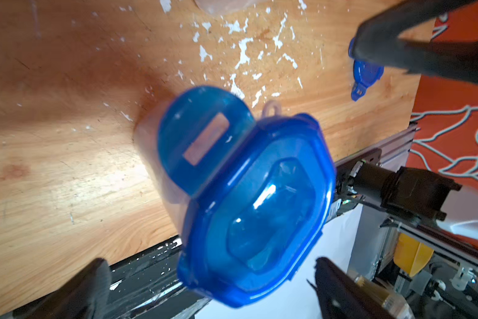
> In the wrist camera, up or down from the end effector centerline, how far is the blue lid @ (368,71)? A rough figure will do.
0.04 meters up.
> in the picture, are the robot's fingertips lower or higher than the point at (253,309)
Higher.
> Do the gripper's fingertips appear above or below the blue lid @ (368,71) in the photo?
Below.
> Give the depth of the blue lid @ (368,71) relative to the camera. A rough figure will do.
0.36 meters.
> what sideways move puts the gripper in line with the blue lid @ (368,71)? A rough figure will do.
0.27 meters to the right.
